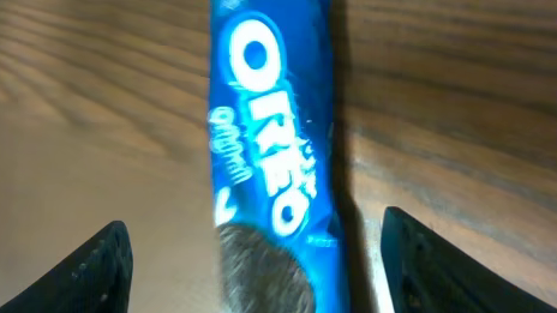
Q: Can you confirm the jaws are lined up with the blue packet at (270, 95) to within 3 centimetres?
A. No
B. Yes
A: B
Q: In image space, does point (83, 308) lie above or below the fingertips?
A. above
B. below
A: B
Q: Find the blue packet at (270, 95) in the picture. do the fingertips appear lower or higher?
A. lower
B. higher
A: A
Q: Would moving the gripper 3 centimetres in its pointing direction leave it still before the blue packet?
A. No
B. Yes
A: B
